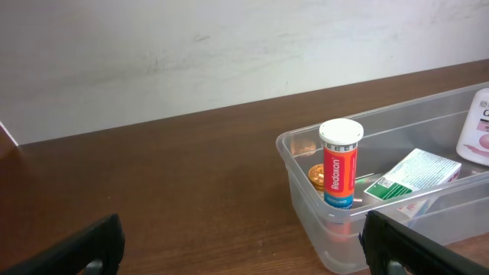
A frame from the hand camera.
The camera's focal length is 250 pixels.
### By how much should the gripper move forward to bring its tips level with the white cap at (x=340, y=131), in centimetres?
11.7 centimetres forward.

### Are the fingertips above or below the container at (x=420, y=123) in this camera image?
The fingertips appear below the container at (x=420, y=123) in the camera image.

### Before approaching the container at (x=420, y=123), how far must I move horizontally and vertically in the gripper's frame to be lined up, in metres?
It's 0.224 metres to the right and 0.049 metres down in the gripper's frame.

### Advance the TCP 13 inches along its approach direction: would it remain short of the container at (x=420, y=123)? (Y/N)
N

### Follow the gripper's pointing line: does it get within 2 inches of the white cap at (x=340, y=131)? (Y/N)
N

